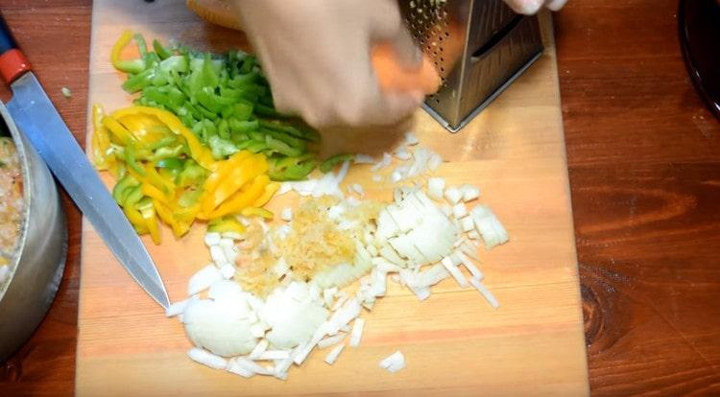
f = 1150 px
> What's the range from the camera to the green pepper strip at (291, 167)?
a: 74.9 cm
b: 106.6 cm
a: 74.9 cm
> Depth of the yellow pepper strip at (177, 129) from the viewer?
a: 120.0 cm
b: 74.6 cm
b: 74.6 cm
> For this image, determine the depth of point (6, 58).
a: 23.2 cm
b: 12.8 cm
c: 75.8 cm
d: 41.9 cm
c: 75.8 cm
